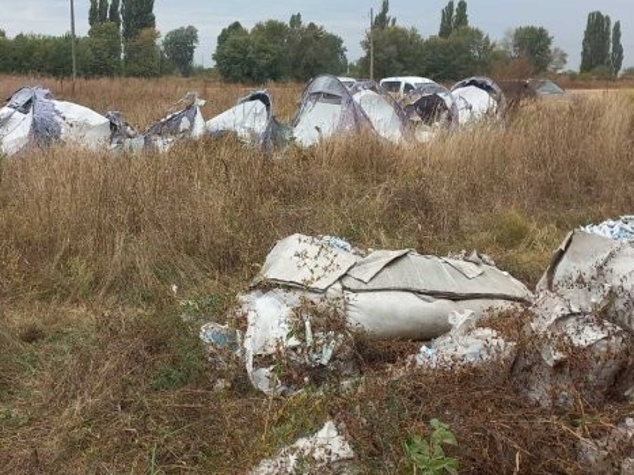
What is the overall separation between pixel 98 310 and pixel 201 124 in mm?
4828

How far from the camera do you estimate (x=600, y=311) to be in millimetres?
3060

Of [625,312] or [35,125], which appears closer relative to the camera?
[625,312]

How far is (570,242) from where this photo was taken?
3.59 metres

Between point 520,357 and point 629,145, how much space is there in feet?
19.3

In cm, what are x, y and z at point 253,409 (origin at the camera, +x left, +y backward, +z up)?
(27, -302, -71)

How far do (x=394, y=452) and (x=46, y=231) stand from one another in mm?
3362

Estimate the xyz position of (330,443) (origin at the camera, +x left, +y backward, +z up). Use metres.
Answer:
(-0.04, -2.46, -0.69)

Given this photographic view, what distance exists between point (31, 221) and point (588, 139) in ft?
18.7

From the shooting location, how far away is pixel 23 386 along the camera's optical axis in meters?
3.28

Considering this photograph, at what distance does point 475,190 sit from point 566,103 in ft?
13.5

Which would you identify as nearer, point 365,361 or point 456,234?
point 365,361

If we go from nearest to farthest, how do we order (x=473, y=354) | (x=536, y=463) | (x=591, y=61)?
(x=536, y=463)
(x=473, y=354)
(x=591, y=61)

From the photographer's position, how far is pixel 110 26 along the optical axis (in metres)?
36.5

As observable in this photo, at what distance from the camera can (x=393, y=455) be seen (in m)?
2.39

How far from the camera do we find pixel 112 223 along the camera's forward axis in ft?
16.7

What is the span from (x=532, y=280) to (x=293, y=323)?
81.3 inches

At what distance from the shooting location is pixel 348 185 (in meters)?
6.32

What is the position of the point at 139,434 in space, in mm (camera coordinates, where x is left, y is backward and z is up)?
(700, -2829, -777)

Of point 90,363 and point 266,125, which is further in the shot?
point 266,125

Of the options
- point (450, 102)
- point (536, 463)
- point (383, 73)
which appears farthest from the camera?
point (383, 73)

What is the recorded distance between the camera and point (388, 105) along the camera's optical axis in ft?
33.0

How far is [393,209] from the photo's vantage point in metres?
5.87
